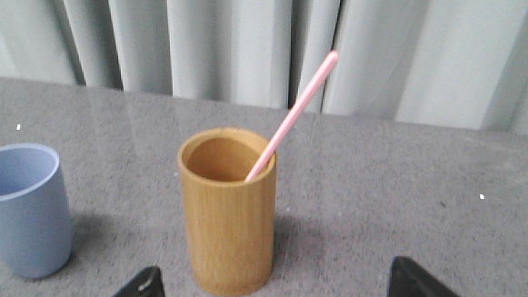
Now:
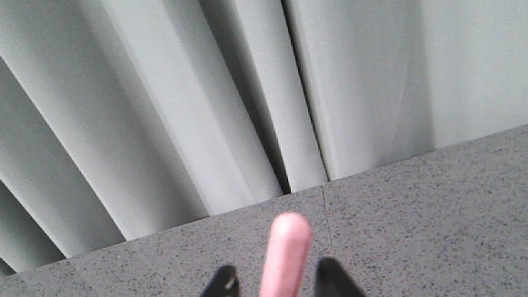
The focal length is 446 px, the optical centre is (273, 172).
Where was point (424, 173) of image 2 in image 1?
[379, 129]
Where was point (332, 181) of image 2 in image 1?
[322, 112]
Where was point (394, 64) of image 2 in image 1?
[391, 55]
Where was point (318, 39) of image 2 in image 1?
[354, 19]
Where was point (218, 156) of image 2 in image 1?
[260, 65]
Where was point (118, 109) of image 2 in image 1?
[211, 6]
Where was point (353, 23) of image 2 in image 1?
[378, 18]
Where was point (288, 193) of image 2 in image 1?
[291, 108]
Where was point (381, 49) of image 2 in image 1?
[387, 42]
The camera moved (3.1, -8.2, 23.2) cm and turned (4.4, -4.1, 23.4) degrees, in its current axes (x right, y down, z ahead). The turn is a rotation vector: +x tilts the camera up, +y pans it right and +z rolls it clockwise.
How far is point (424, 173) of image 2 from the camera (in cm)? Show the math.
Match in image 1: (379, 129)
Lens distortion: small
Corrected for the turn = (379, 129) rotated by (-4.4, 4.1, -23.4) degrees = (392, 117)
Shift in y = 117 - 173 = -56 px
Pixels from centre = 117 - 172 = -55 px
Depth = (focal length * move down - pixels from centre * move ahead) / shift = (446 * (-8.2) - (-55) * 23.2) / (-56) = (-3657.2 - (-1276)) / (-56) = -2381.2 / (-56) = 42.5 cm
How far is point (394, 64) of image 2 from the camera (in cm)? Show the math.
Match in image 1: (391, 55)
Lens distortion: small
Corrected for the turn = (391, 55) rotated by (-4.4, 4.1, -23.4) degrees = (372, 45)
Shift in x = 372 - 394 = -22 px
Pixels from centre = 372 - 273 = 99 px
Depth = (focal length * move right - pixels from centre * move ahead) / shift = (446 * 3.1 - 99 * 23.2) / (-22) = (1382.6 - 2296.8) / (-22) = -914.2 / (-22) = 41.6 cm
